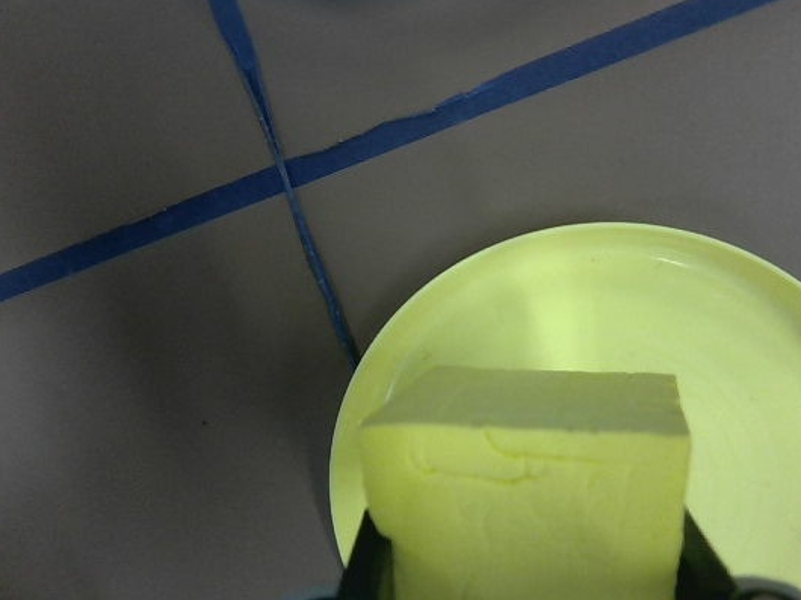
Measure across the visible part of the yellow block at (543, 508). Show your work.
Actual size ≈ 6.1 cm
Edge pixels: (369, 508), (685, 508)
Size in pixels = 685 - 369 = 316 px
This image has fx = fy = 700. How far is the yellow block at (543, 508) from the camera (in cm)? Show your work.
Depth = focal length · actual size / size in pixels = 700 · 6.1 / 316 = 13.5 cm
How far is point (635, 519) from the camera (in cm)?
13.0
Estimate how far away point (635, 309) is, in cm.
23.7
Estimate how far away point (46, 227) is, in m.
0.272
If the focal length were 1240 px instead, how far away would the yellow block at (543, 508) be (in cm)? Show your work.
Depth = focal length · actual size / size in pixels = 1240 · 6.1 / 316 = 23.9 cm
